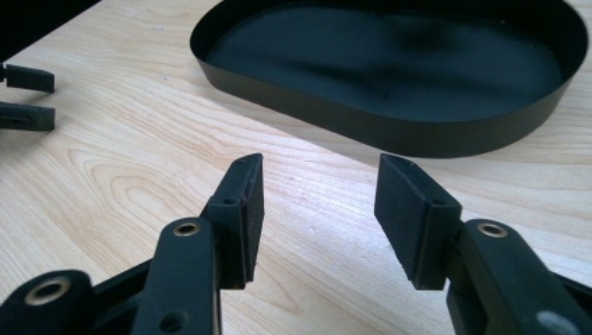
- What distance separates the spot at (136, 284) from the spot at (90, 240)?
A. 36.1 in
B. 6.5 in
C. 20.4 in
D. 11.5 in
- B. 6.5 in
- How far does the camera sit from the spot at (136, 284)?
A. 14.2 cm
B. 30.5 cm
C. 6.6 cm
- C. 6.6 cm
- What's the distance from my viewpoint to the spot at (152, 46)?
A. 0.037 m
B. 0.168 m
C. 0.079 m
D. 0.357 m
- D. 0.357 m
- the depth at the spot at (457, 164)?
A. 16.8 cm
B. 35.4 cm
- A. 16.8 cm
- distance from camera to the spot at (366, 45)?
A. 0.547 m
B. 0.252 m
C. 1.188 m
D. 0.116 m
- B. 0.252 m
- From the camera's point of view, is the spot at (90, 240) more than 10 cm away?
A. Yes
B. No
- A. Yes
